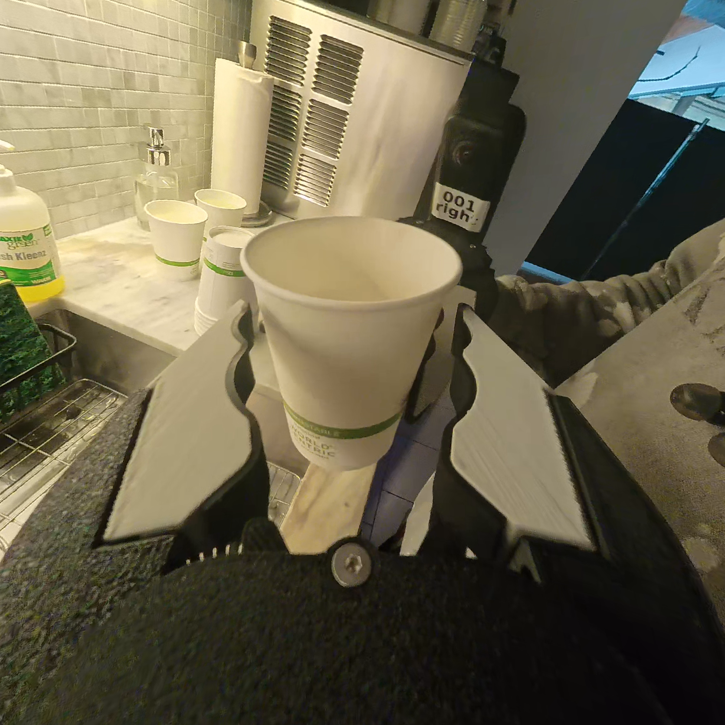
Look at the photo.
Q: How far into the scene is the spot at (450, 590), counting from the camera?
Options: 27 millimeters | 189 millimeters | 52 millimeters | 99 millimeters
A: 52 millimeters
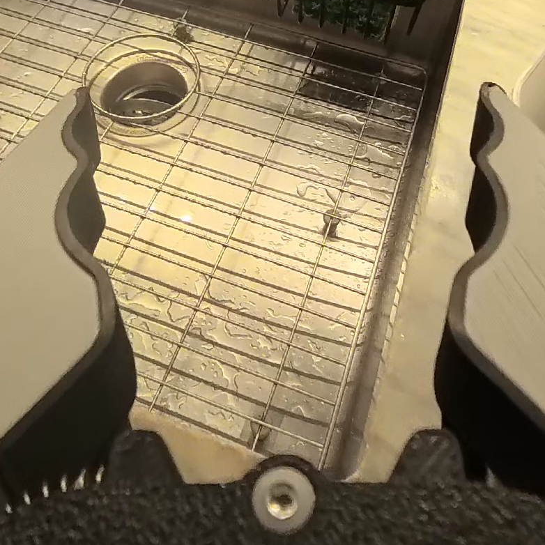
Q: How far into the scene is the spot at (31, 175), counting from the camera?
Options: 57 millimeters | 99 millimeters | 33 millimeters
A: 99 millimeters
